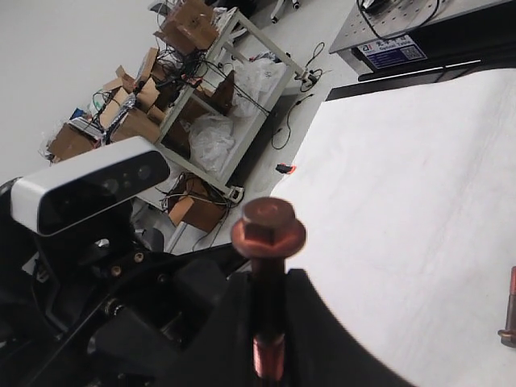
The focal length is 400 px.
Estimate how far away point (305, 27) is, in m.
3.17
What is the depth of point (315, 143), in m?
0.74
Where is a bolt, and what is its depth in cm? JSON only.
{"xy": [268, 235], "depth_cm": 9.4}
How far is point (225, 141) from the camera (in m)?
2.57
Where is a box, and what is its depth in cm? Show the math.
Position in the image: (201, 214)
Opposite edges: (181, 196), (216, 224)
Span in the image = sqrt((216 - 181)**2 + (224 - 196)**2) = 45 px
Physical span ~ 29.3 cm
Depth = focal length * physical span / span in the image = 400 * 29.3 / 45 = 260.4 cm
